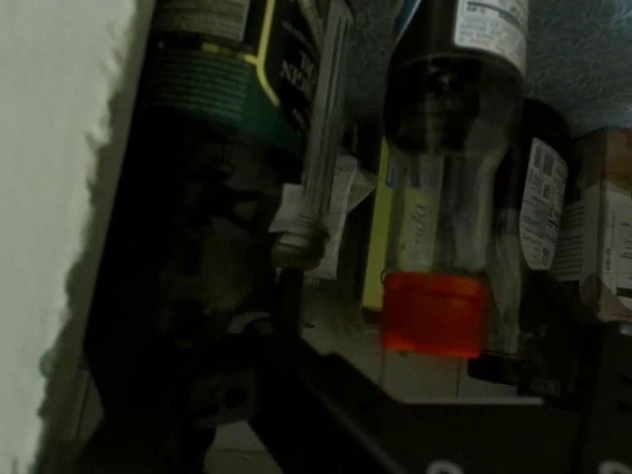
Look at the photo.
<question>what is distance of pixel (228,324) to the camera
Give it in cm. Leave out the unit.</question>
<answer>14.5</answer>
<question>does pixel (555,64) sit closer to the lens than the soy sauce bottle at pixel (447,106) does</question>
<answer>no</answer>
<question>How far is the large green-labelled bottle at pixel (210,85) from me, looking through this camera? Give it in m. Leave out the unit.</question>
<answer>0.138</answer>
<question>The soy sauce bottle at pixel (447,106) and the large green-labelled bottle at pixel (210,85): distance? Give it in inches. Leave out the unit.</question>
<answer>2.8</answer>
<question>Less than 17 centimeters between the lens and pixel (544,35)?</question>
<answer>no</answer>
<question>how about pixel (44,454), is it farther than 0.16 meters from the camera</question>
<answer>no</answer>
